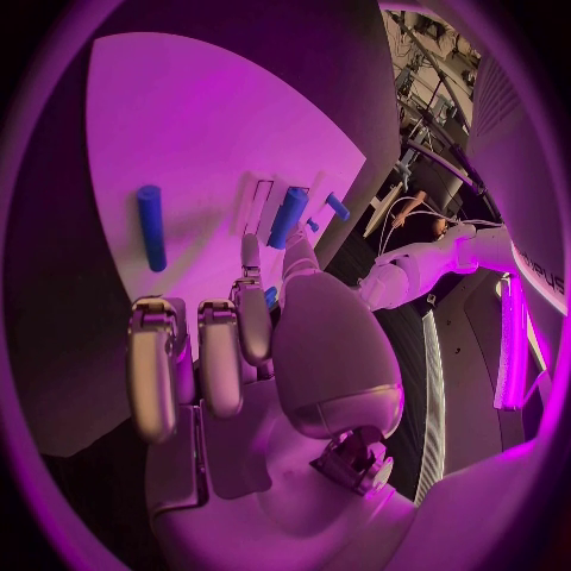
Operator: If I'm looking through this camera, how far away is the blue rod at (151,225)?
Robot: 73 mm.
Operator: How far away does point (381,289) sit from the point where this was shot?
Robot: 306 mm.
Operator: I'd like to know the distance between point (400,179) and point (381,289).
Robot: 1547 mm.
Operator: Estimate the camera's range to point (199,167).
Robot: 86 mm.
